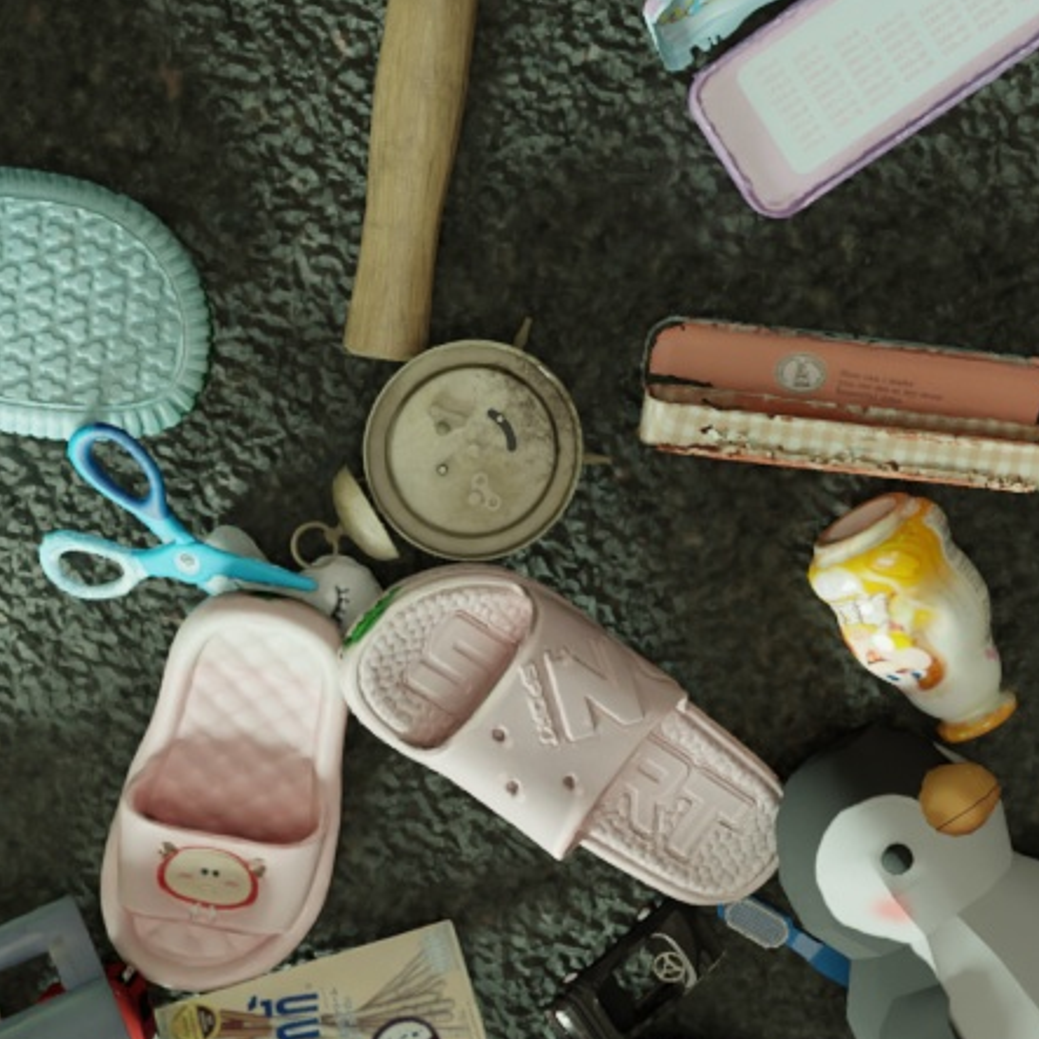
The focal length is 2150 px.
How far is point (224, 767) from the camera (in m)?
0.956
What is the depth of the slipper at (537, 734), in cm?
93.9
